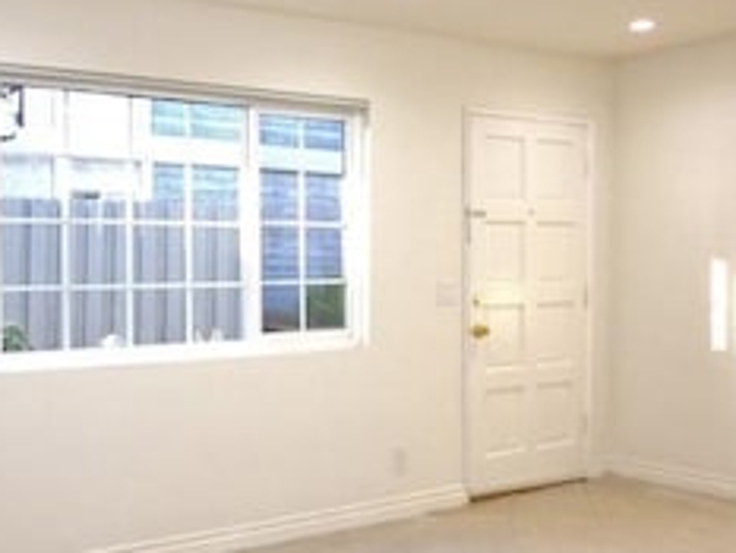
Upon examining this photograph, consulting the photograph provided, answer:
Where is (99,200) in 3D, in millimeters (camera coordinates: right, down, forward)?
(-1208, -341, 3995)

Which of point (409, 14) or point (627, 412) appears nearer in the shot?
point (409, 14)

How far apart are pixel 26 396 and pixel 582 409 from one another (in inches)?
134

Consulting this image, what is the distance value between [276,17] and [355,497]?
2409 mm

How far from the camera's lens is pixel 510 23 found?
4799 millimetres

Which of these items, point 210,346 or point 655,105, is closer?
point 210,346

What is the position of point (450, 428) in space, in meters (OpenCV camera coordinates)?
(0.42, 0.81, 5.07)

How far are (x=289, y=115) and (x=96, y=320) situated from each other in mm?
1413

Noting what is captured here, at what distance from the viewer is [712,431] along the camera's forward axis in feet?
17.7

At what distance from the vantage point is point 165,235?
417 centimetres

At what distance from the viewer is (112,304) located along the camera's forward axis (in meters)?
4.05

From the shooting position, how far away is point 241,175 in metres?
4.41

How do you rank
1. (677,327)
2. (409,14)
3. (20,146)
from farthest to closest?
(677,327)
(409,14)
(20,146)

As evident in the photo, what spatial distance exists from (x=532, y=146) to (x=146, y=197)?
2.40 meters

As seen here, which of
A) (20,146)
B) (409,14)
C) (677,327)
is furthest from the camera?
(677,327)

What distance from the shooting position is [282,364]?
441 cm

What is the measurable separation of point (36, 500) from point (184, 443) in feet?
2.27

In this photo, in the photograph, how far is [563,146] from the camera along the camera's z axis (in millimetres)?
5619

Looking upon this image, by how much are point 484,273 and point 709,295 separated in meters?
1.28

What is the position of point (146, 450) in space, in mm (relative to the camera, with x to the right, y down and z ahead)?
(-988, 760, 4008)

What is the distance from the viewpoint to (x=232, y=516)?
13.9 feet

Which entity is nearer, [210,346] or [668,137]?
[210,346]

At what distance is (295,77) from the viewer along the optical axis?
445 cm
